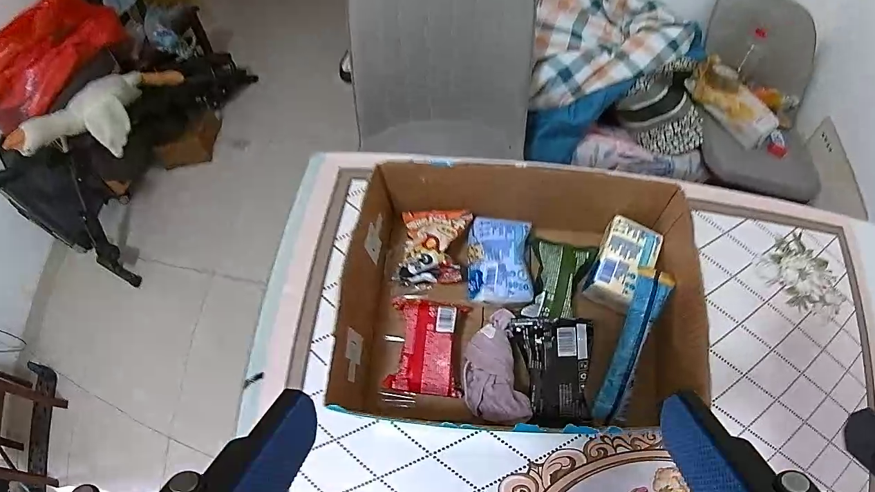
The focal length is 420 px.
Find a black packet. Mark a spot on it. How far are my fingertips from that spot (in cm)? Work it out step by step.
Where the fingertips would meet: pixel (486, 378), depth ≈ 13.1 cm
Black packet: pixel (553, 348), depth ≈ 42.8 cm
Ahead = object depth - fingertip depth = 42.8 - 13.1 = 29.7 cm
Right of the fingertips ≈ 6.9 cm
Down from the fingertips ≈ 4.8 cm
Straight-line distance = sqrt(ahead^2 + right^2 + down^2) = sqrt(29.7^2 + 6.9^2 + 4.8^2) = 30.9 cm
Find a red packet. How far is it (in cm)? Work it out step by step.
Location: (427, 323)
Edges: (420, 393), (431, 303)
Apparent size = sqrt((431 - 420)^2 + (393 - 303)^2) = 91 px
True size ≈ 9.4 cm
Depth = focal length * true size / apparent size = 420 * 9.4 / 91 = 43.4 cm
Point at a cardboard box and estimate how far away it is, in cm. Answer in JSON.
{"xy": [569, 205], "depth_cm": 46.9}
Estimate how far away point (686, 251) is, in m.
0.407
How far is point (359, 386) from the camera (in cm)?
40.6
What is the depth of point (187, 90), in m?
1.324
